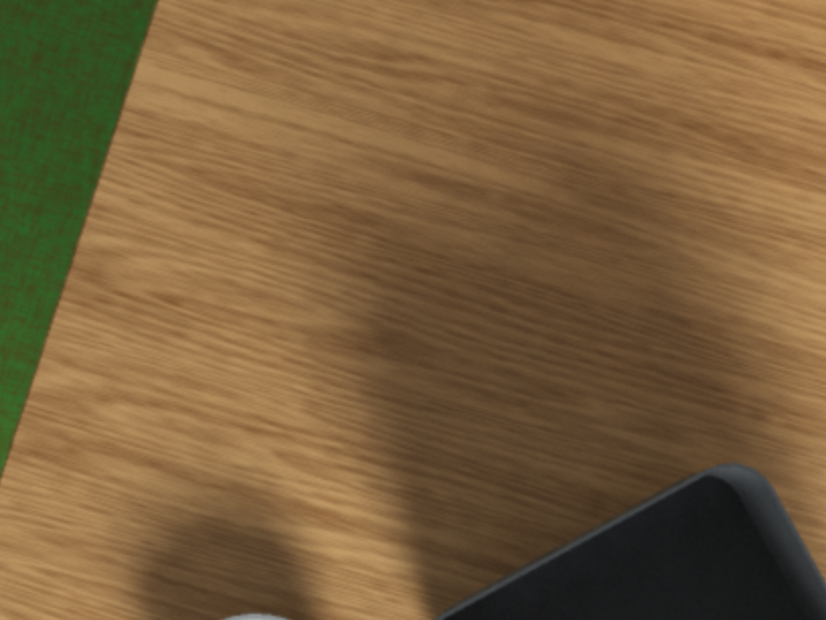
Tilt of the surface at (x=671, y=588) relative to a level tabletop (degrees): 0
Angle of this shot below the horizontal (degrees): 80
